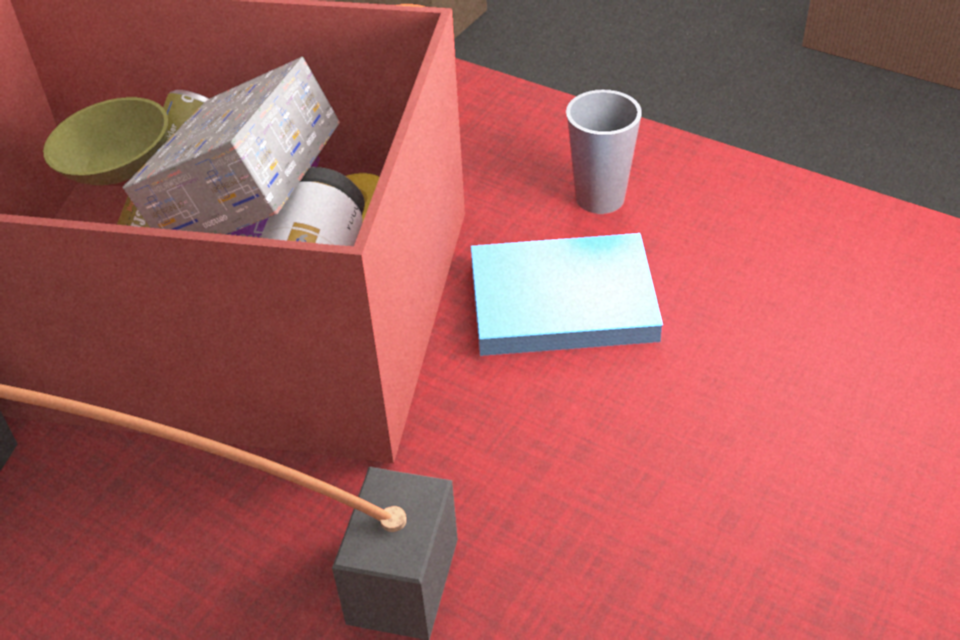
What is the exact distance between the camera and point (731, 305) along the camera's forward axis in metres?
1.007

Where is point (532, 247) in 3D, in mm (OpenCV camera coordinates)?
(47, -65, 1036)

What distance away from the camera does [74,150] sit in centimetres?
95.1

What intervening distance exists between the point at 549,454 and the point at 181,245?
325 millimetres

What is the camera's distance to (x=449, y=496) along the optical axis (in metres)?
0.794

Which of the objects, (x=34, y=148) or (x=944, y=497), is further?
(x=34, y=148)

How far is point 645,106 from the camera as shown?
2.494 meters

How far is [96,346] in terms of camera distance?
85.9cm

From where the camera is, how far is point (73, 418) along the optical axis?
933mm

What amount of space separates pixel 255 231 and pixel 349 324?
229 mm

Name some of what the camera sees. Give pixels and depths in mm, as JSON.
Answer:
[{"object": "cup", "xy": [602, 150], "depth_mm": 1034}]

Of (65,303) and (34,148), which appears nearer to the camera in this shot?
(65,303)

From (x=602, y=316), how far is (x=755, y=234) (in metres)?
0.196

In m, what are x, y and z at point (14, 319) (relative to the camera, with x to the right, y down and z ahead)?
(-0.344, 0.000, 0.853)

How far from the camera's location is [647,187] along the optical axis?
112.3 cm

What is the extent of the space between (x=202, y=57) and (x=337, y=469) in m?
0.390

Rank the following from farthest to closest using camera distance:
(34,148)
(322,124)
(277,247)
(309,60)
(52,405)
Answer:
(34,148) → (309,60) → (322,124) → (277,247) → (52,405)

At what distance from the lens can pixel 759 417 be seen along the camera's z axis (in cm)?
91.9
